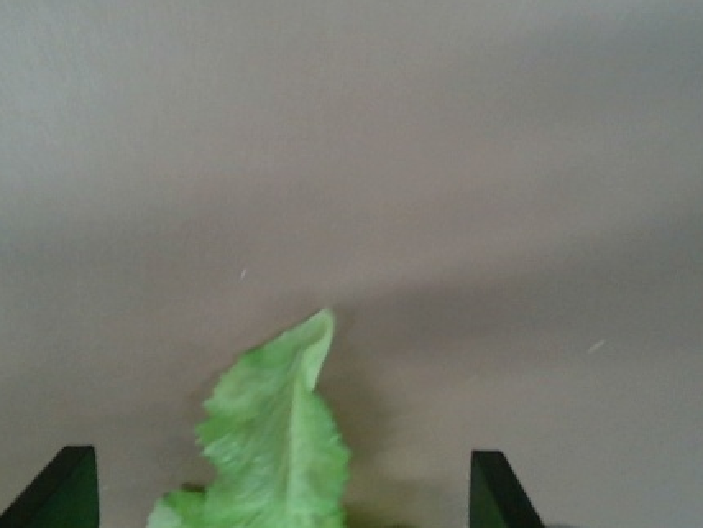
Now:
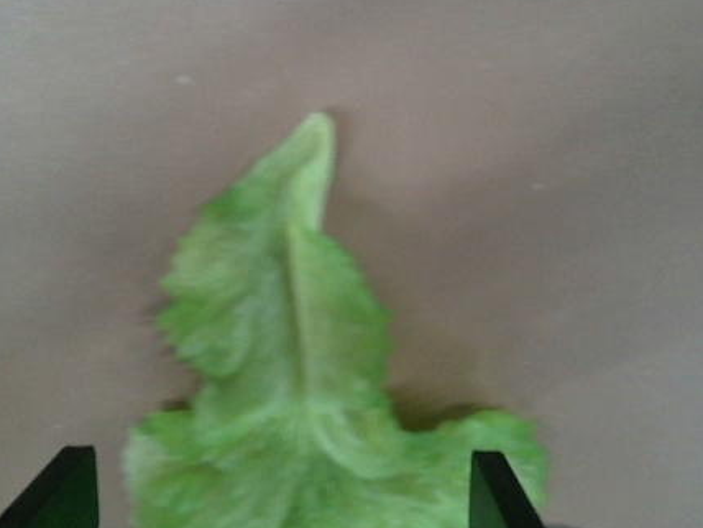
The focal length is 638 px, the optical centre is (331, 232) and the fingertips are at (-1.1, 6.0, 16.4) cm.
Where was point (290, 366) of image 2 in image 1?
[278, 476]
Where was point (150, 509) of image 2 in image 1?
out of view
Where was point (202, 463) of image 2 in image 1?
out of view
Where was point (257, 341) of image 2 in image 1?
[258, 454]
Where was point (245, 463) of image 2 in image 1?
out of view
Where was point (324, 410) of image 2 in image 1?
[297, 512]
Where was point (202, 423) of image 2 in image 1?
[211, 505]
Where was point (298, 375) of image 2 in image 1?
[283, 484]
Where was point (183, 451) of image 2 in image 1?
[192, 523]
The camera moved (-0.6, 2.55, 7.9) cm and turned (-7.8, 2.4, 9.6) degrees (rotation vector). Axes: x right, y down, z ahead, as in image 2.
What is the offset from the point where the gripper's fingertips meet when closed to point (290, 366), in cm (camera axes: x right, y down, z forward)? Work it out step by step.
Same point in image 1: (278, 476)
Lens distortion: small
With the camera's turn undone = (278, 476) rotated by (7.8, -2.4, -9.6) degrees = (287, 389)
Shift in y = 389 - 366 = 23 px
Pixels from centre = 389 - 232 = 157 px
Depth = (focal length · move down - pixels from centre · move ahead) / shift = (638 · 2.55 - 157 · 7.9) / 23 = (1626.9 - 1240.3) / 23 = 386.6 / 23 = 16.8 cm
Right of the camera = (x - centre x) · depth / focal length = (290 - 331) · 16.8 / 638 = -1.1 cm
Down from the camera = (y - centre y) · depth / focal length = (366 - 232) · 16.8 / 638 = 3.5 cm
From the fingertips = (right, down, depth) - fingertips = (-1.1, 3.5, 16.8) - (-1.1, 6.0, 16.4) = (0.0, -2.5, 0.4) cm
If I closed now, would that point be between the fingertips? no
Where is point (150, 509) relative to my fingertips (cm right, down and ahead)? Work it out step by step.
Same point in image 1: out of view, so can't triangulate
Estimated depth ≈ 17.9 cm
Right of the camera = (x - centre x) · depth / focal length = (150 - 331) · 17.9 / 638 = -5.1 cm
Down from the camera = (y - centre y) · depth / focal length = (509 - 232) · 17.9 / 638 = 7.8 cm
From the fingertips = (right, down, depth) - fingertips = (-5.1, 7.8, 17.9) - (-1.1, 6.0, 16.4) = (-4.0, 1.8, 1.5) cm
If I closed now, would that point be between the fingertips? no
